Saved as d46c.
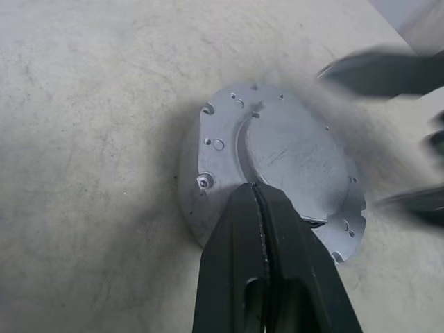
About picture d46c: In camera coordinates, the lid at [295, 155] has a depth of 123mm.
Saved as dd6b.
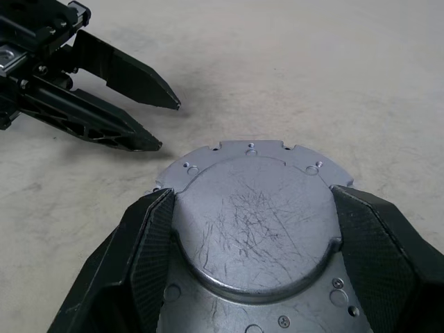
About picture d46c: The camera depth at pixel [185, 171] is 111mm.
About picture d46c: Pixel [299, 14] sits 280mm from the camera.
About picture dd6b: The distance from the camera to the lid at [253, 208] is 98mm.
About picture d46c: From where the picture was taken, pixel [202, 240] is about 104mm away.
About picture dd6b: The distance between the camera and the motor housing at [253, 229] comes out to 92mm.
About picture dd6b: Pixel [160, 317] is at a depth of 81mm.
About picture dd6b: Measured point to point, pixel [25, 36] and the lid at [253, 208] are 129mm apart.
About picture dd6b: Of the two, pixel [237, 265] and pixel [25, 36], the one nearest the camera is pixel [237, 265].
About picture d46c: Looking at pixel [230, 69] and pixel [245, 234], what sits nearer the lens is pixel [245, 234].
